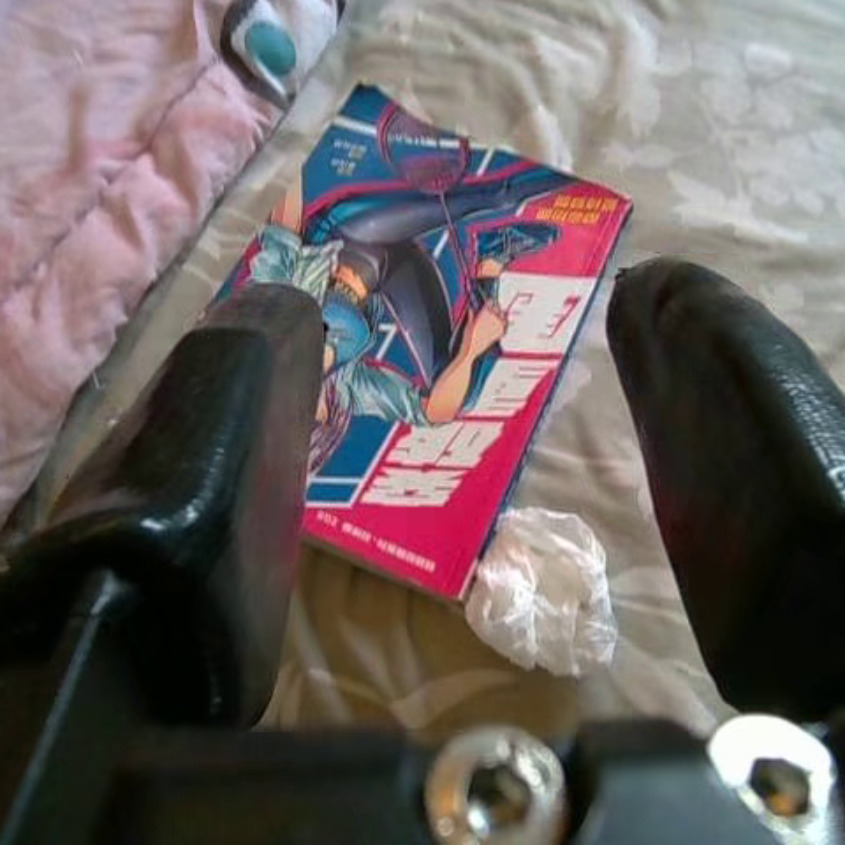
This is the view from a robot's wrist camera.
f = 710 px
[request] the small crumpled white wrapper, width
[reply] Best guess: 4.7 centimetres.
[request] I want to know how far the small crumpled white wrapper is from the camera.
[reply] It's 24.0 centimetres away.
